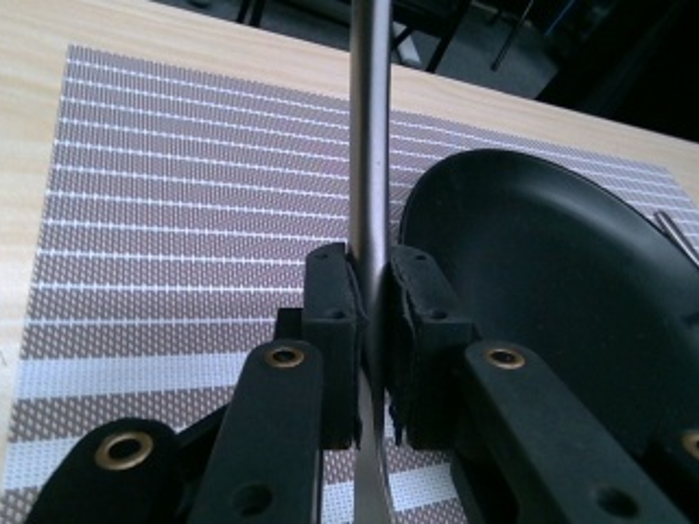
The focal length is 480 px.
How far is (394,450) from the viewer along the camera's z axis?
0.163m

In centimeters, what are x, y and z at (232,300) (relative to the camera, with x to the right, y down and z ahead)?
(-4.2, 1.4, 17.0)

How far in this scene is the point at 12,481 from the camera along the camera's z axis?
0.375 ft

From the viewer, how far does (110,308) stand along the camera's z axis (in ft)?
0.489

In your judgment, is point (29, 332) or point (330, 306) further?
point (29, 332)

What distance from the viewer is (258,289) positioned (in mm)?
177

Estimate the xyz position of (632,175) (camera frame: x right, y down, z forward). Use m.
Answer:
(0.220, -0.067, 0.378)

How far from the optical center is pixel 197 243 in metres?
0.177

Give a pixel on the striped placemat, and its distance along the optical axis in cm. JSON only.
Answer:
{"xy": [193, 206], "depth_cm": 18.6}

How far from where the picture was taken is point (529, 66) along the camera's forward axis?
2.120 meters

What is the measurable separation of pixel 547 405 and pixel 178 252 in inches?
5.61

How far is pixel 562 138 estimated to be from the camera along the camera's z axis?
0.364m

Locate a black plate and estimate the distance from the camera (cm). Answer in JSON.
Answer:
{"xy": [564, 295], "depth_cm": 23.7}

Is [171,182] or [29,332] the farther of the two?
[171,182]

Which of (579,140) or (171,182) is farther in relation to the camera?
(579,140)

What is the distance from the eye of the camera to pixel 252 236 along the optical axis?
7.46 inches

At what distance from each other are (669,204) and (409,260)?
0.368 metres

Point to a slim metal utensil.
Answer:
(368, 132)

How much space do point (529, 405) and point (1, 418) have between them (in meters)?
0.132

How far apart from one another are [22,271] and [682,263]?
310 mm
